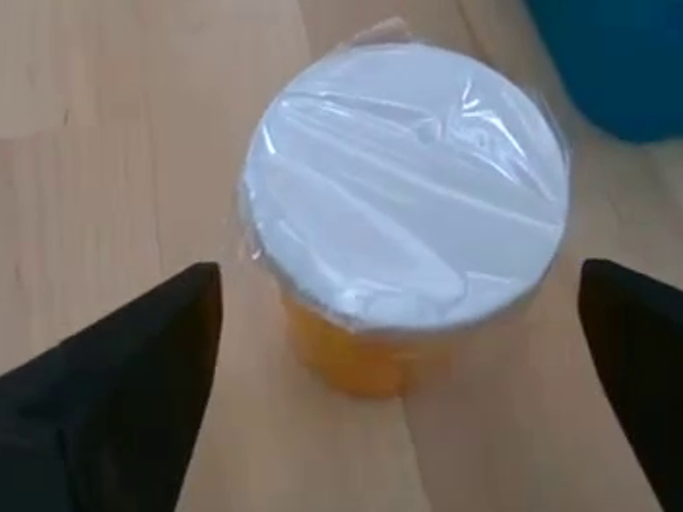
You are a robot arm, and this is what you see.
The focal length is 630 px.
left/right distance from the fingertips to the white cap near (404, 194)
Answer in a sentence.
The left/right gap between the gripper fingers and the white cap near (404, 194) measures 3 mm left.
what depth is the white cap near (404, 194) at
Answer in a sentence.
The range from the camera to the white cap near (404, 194) is 90 mm.
